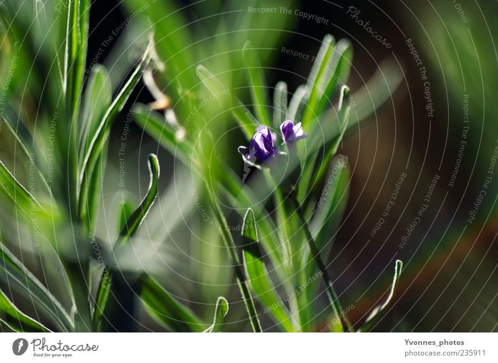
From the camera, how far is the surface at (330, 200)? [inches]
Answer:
6.7
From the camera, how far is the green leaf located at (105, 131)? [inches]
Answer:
6.5
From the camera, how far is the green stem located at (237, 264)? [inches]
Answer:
6.6
